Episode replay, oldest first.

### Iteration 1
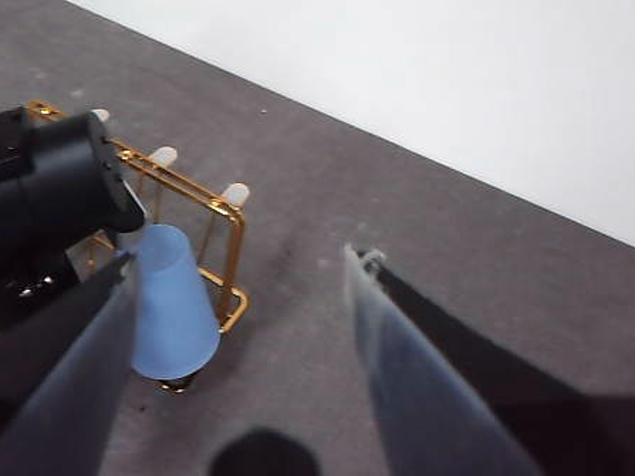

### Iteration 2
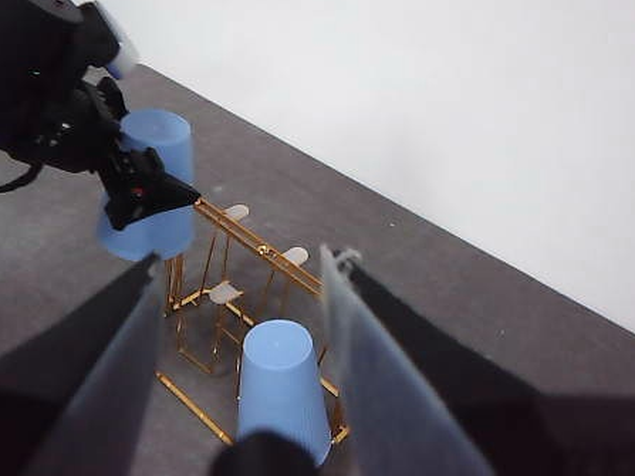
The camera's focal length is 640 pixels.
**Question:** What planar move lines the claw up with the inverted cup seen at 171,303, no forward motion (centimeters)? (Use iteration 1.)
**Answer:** Left by 6.3 centimeters, down by 21.6 centimeters

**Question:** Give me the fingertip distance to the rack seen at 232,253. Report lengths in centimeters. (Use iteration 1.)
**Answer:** Around 40.7 centimeters

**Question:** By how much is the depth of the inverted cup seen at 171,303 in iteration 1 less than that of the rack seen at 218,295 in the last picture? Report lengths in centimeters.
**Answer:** 7.6 centimeters

